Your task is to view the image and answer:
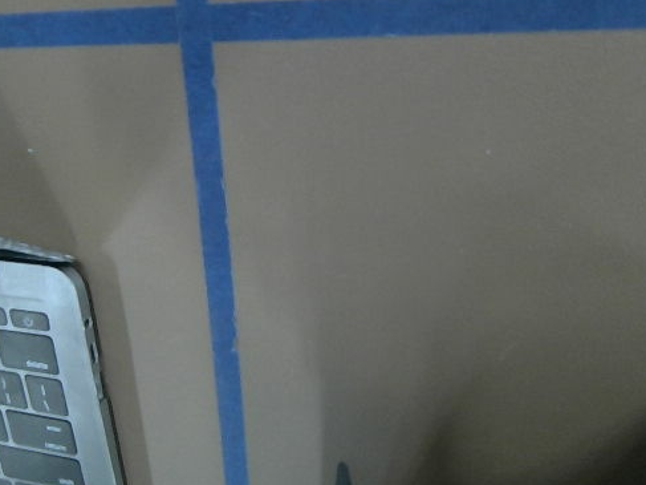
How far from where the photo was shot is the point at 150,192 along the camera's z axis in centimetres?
19.7

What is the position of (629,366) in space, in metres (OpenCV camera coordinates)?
(0.086, 0.035, 0.173)

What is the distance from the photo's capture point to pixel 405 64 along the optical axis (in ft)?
0.53

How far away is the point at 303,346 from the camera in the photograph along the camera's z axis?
20.1 cm

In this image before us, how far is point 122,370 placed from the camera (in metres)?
0.23

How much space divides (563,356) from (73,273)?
0.532ft

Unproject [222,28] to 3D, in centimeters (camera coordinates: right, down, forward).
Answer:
(-2.8, -6.0, 17.2)

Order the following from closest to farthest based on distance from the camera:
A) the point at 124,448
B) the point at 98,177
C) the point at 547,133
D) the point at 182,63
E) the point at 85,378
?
the point at 547,133 < the point at 182,63 < the point at 98,177 < the point at 85,378 < the point at 124,448

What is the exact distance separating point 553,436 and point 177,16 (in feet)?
0.55

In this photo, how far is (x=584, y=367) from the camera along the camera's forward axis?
6.95 inches

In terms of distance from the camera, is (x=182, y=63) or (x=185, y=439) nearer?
(x=182, y=63)

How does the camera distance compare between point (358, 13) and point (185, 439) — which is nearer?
point (358, 13)

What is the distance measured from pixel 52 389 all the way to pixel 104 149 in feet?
0.32

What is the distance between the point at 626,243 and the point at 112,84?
0.15 m

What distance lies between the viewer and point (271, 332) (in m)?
0.20

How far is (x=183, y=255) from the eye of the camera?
203 mm

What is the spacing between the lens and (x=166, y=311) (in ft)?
0.70

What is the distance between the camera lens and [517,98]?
0.516 feet

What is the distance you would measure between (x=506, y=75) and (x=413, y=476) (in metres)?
0.13

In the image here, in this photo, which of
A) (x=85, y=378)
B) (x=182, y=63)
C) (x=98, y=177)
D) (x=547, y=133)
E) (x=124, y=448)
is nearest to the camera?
(x=547, y=133)

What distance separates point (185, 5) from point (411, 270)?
3.91 inches

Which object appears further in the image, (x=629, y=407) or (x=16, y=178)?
(x=16, y=178)

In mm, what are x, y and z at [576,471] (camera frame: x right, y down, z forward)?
(78, 70, 189)
